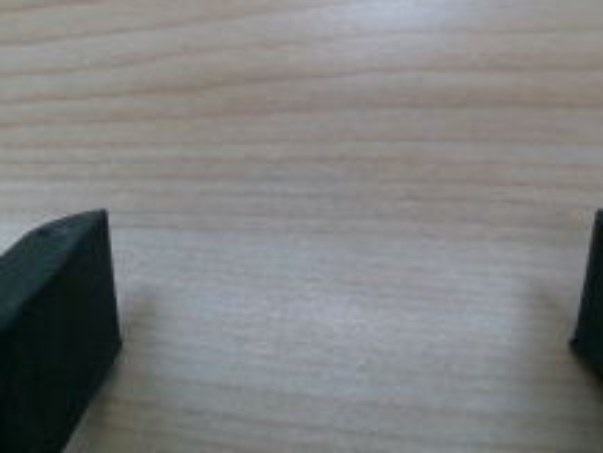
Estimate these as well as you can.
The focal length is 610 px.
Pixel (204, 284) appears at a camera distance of 10.8 cm.
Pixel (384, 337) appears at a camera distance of 10.4 cm.
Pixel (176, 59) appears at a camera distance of 13.2 cm.
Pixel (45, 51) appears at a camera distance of 13.3 cm.
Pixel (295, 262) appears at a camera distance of 11.0 cm.
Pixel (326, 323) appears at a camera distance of 10.5 cm.
